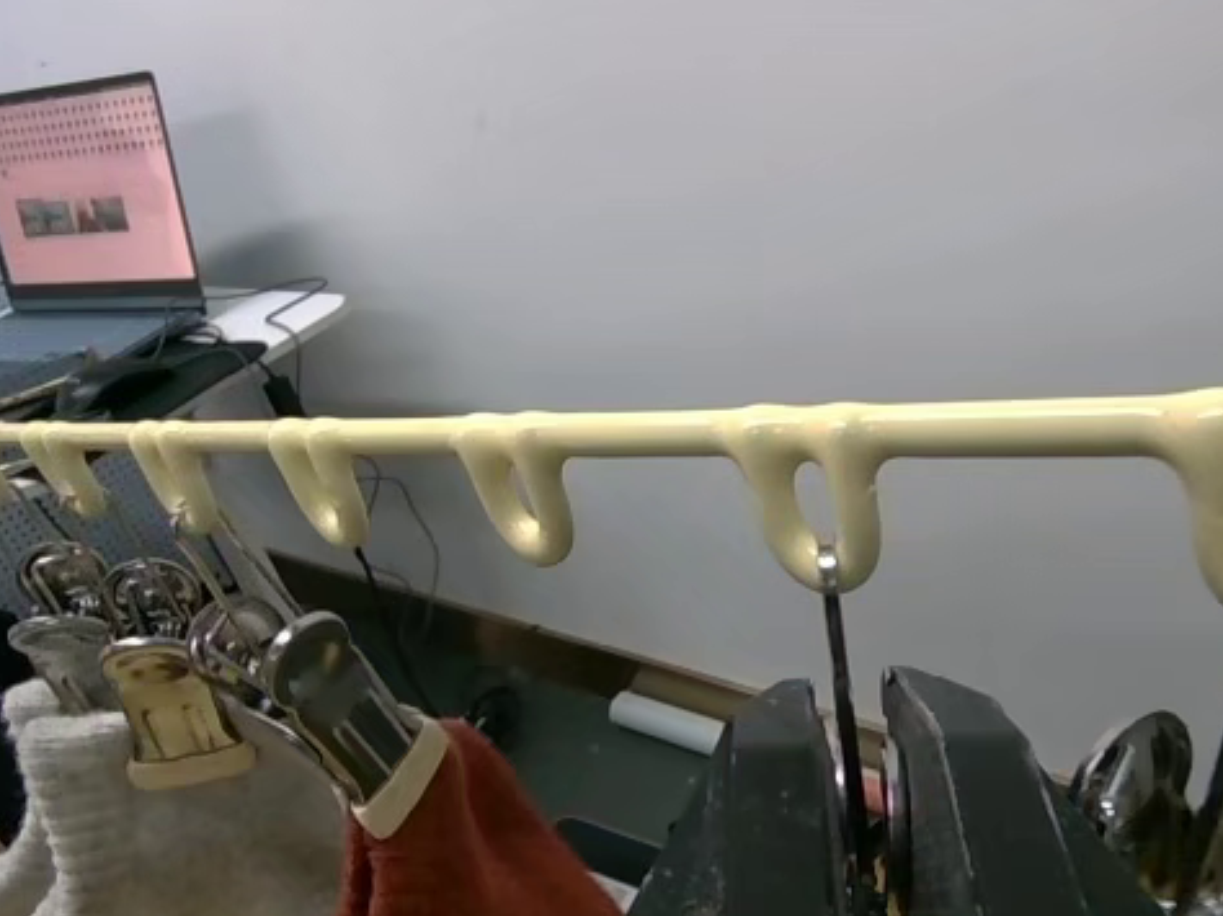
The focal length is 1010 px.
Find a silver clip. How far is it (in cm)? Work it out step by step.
Position in the image: (318, 679)
Endpoints: (299, 732), (378, 678)
Size in pixels = sqrt((378 - 299)^2 + (732 - 678)^2) = 96 px
Actual size ≈ 1.8 cm
Depth = focal length * actual size / size in pixels = 1010 * 1.8 / 96 = 18.9 cm
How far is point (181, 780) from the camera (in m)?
0.197
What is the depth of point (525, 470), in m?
0.120
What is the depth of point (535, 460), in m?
0.119
